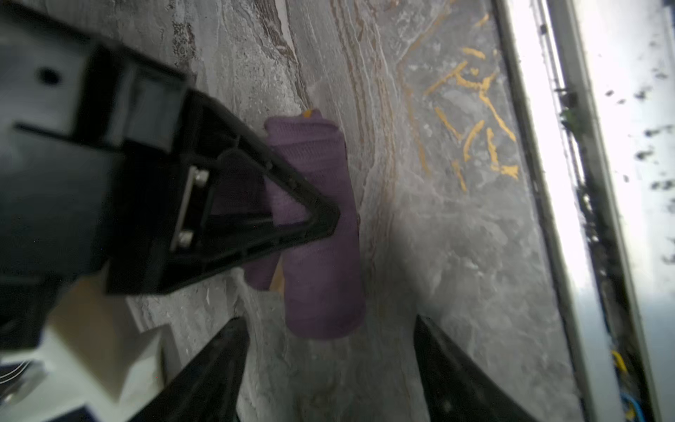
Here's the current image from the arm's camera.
Of point x=345, y=66 and point x=244, y=64, the camera is closer to point x=345, y=66.
Of point x=270, y=337 and the table near x=456, y=256, the camera is closer to the table near x=456, y=256.
Of point x=581, y=100 and point x=467, y=333, the camera is closer to point x=581, y=100.
Point x=325, y=257 is at a depth of twelve centimetres.
From the lens, point x=435, y=50 is about eleven centimetres away.
The z-distance from the camera to the purple sock near x=323, y=278 is twelve centimetres.
